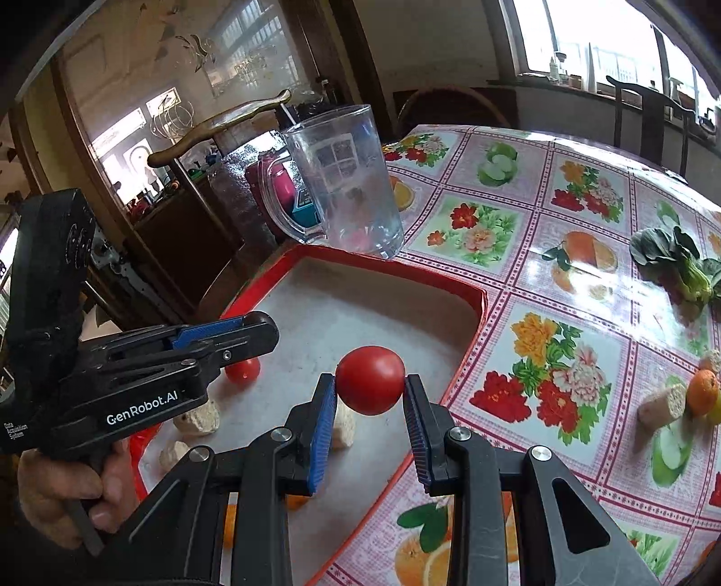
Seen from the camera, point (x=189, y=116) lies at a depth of 253.1 cm.
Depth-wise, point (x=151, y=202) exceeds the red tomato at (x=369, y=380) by 72.0 cm.
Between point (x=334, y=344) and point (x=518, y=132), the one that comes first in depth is point (x=334, y=344).
